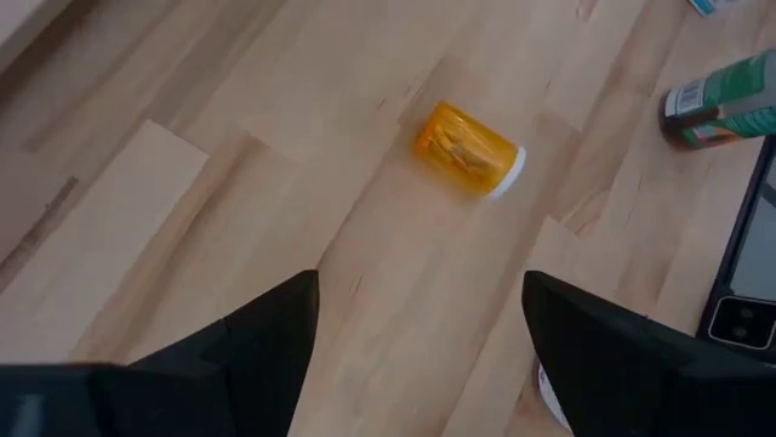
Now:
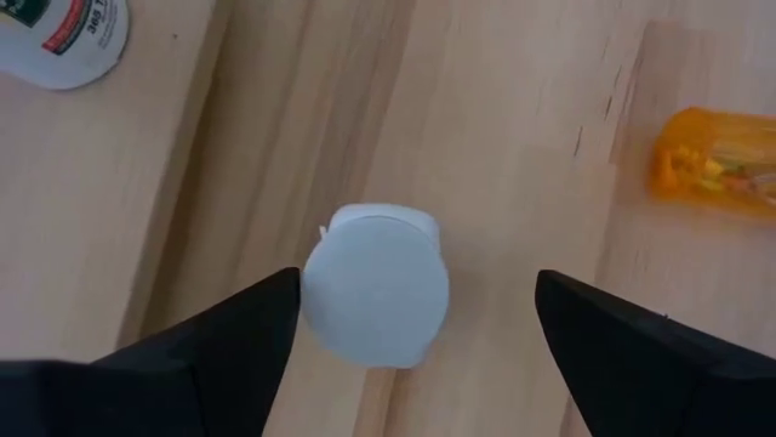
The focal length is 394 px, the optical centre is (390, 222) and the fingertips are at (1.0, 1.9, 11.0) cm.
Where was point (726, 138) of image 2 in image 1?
[457, 125]
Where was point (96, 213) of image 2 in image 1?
out of view
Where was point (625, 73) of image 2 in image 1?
[423, 75]
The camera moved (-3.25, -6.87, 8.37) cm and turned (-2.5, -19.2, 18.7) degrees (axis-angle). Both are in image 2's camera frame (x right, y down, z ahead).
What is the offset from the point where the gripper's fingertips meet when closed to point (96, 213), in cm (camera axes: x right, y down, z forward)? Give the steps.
Match in image 1: out of view, so can't triangulate
Depth ≈ 14.5 cm
Right of the camera ≈ -11.0 cm
Down from the camera ≈ -0.3 cm
Offset = (right, down, depth) - fingertips = (-11.0, -0.3, 14.5) - (1.0, 1.9, 11.0) = (-12.0, -2.2, 3.5) cm
Would closing now pinch that exact spot? no
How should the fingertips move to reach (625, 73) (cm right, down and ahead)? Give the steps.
Match in image 1: (423, 75)
Lens distortion: small
Corrected for the turn = (423, 75) rotated by (2.5, 19.2, -18.7) degrees = (506, 19)
Parallax in x = 506 - 625 = -119 px
Pixels from centre = 506 - 390 = 116 px
Depth = (focal length × move right - pixels from centre × move ahead) / parallax = (394 × (-3.25) - 116 × 8.37) / (-119) = (-1280.5 - 970.92) / (-119) = -2251.42 / (-119) = 18.9 cm
Right of the camera = (x - centre x) × depth / focal length = (625 - 390) × 18.9 / 394 = 11.3 cm
Down from the camera = (y - centre y) × depth / focal length = (73 - 222) × 18.9 / 394 = -7.1 cm
Offset = (right, down, depth) - fingertips = (11.3, -7.1, 18.9) - (1.0, 1.9, 11.0) = (10.3, -9.0, 7.9) cm
Would closing now pinch that exact spot? no
